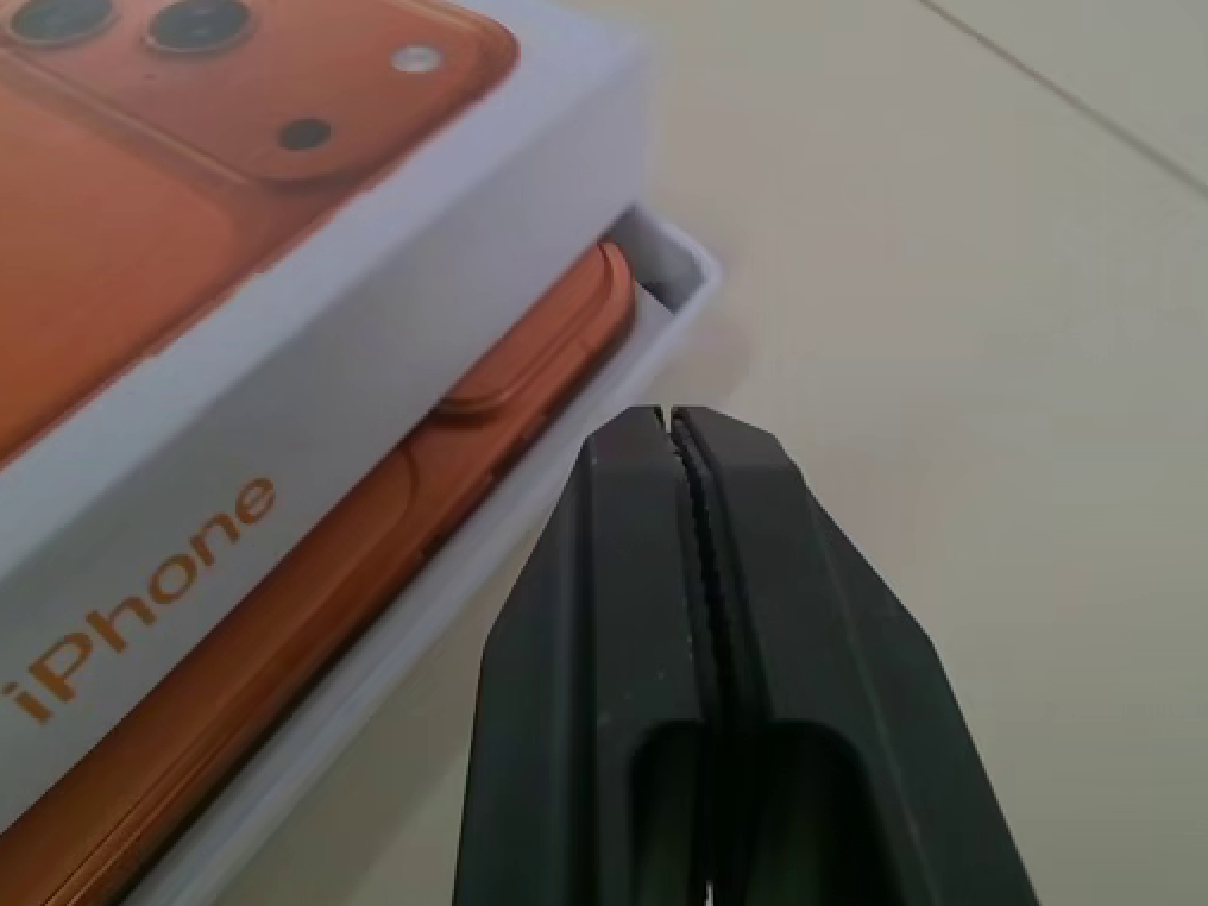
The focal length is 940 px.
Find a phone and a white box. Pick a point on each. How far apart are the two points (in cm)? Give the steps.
Phone: at (43, 881), depth ≈ 9.2 cm
White box: at (260, 412), depth ≈ 9.9 cm
Offset across the image ≈ 5.0 cm
Depth offset = 9.9 − 9.2 = 0.7 cm
Total distance = √(offset across the image² + depth offset²) = √(5.0² + 0.7²) = 5.0 cm
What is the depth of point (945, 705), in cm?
6.1
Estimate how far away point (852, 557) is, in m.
0.071
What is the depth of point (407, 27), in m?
0.134
